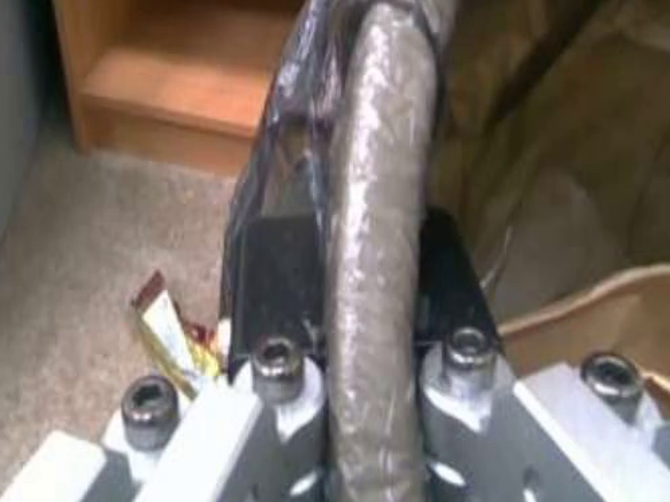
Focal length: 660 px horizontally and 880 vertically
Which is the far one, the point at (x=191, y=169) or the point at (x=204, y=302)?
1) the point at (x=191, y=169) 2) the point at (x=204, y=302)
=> 1
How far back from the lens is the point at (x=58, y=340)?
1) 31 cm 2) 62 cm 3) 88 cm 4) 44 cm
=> 2
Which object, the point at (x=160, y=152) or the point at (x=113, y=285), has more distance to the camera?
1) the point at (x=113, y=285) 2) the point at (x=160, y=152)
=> 2
